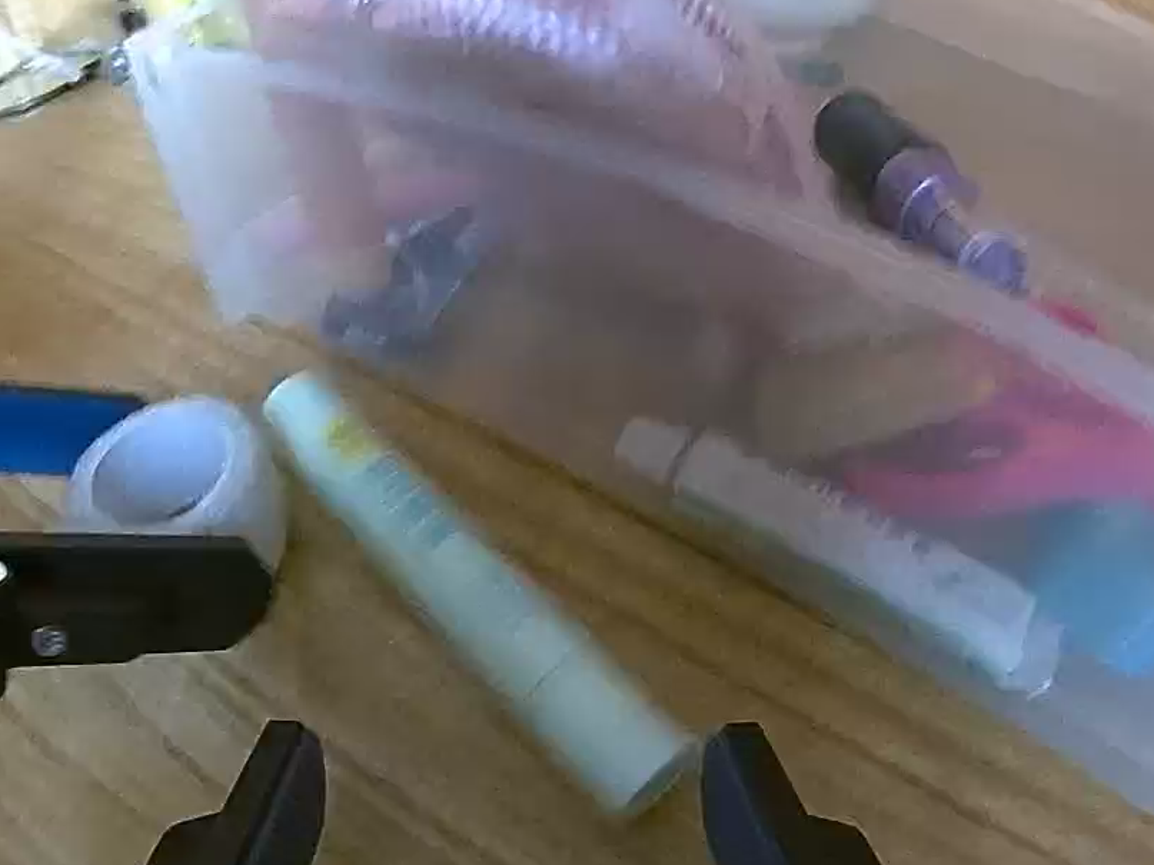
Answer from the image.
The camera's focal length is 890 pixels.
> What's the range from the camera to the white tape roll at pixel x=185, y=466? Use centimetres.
15.3
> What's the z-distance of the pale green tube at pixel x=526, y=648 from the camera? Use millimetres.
132
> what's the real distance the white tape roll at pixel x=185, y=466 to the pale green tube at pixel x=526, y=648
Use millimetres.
71
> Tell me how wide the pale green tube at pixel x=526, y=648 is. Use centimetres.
1.5
